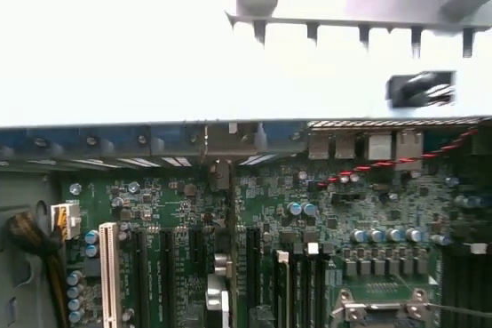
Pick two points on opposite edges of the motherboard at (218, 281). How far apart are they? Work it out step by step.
Actual span ≈ 27.8 cm
Edges: (69, 308), (452, 241)
Apparent span = √((452 - 69)² + (308 - 241)²) = 389 px
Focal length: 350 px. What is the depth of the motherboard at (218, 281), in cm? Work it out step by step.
Distance from the camera = focal length · actual span / apparent span = 350 · 27.8 / 389 = 25.0 cm
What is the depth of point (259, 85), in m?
0.097
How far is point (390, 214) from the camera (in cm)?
25.2
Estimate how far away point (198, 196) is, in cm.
25.0
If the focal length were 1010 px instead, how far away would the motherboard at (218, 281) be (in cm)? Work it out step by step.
Distance from the camera = focal length · actual span / apparent span = 1010 · 27.8 / 389 = 72.2 cm
